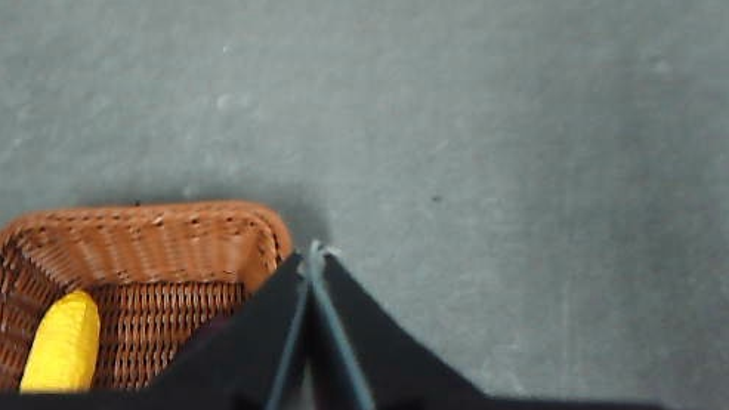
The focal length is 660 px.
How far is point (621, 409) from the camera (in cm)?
5.7
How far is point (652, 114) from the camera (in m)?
0.511
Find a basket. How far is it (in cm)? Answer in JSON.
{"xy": [129, 236], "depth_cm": 43.0}
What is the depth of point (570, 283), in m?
0.447
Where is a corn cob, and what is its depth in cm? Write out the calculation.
Location: (64, 341)
Edges: (34, 336), (97, 353)
Size in pixels = sqrt((97 - 34)^2 + (353 - 336)^2) = 65 px
Actual size: about 3.9 cm
Distance from the camera = focal length * actual size / size in pixels = 660 * 3.9 / 65 = 39.6 cm
